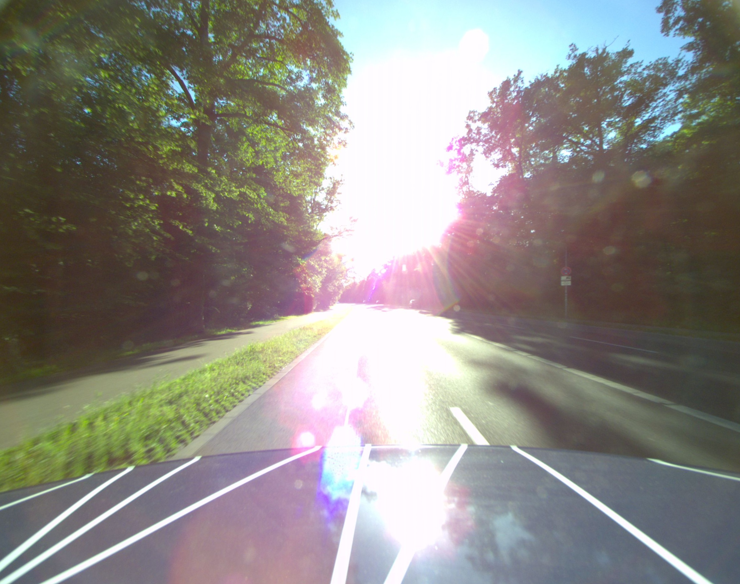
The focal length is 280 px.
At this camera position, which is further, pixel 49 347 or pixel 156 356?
pixel 156 356

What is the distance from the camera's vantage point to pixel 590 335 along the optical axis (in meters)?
10.8

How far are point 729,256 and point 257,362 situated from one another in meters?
19.7

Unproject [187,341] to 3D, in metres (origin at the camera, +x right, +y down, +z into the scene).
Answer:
(-7.42, 2.02, 11.42)

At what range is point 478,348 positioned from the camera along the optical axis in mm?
9173

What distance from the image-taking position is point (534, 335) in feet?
38.1

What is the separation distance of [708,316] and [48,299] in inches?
947

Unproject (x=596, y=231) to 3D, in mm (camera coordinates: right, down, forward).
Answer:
(13890, -3697, 17682)

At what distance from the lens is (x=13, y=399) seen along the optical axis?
4.99m

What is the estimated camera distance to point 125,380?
20.6 feet

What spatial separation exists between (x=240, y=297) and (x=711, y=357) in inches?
767

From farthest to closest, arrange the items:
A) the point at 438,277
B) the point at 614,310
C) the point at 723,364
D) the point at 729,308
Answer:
the point at 438,277 > the point at 614,310 > the point at 729,308 > the point at 723,364

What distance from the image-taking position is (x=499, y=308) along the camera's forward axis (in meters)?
33.1

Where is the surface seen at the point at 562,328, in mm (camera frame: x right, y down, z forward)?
(9045, 1749, 13325)

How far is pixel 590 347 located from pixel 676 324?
929cm

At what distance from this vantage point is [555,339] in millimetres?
10508

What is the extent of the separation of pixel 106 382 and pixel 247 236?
63.3ft

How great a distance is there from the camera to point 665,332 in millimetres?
10981

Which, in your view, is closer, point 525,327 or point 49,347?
point 49,347

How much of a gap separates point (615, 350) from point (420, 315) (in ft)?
61.1

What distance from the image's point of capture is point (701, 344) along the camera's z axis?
27.9 feet

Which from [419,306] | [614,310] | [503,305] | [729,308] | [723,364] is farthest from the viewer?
[419,306]

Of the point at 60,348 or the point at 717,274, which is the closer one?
the point at 60,348
